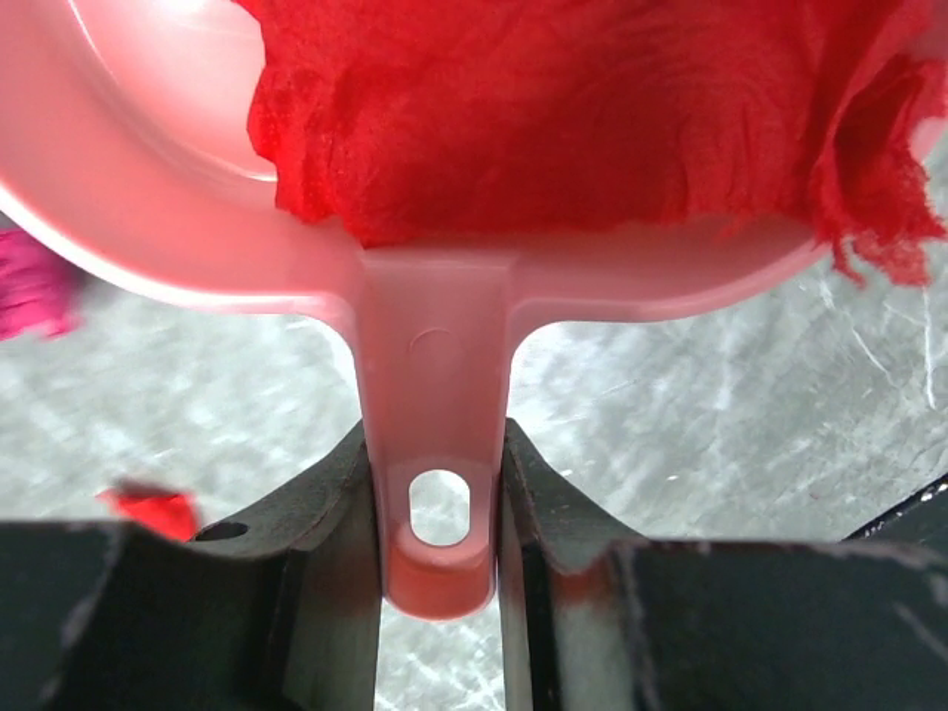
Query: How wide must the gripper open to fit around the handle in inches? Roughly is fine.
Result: 1
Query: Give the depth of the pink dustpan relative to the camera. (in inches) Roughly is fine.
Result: 4
